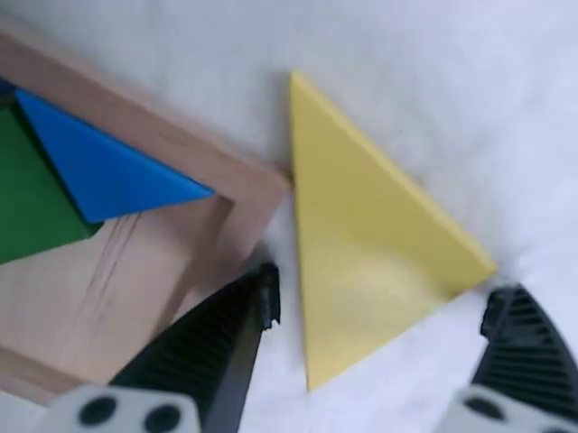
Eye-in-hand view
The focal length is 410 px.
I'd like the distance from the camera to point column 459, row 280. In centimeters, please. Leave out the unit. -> 10.4
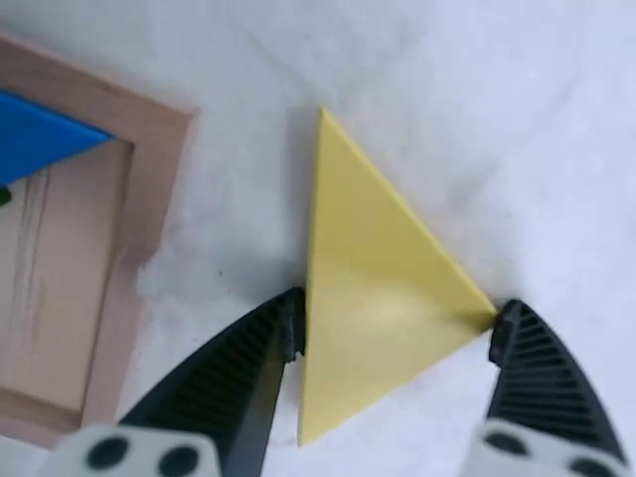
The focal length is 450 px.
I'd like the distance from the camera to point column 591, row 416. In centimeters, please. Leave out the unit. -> 8.1
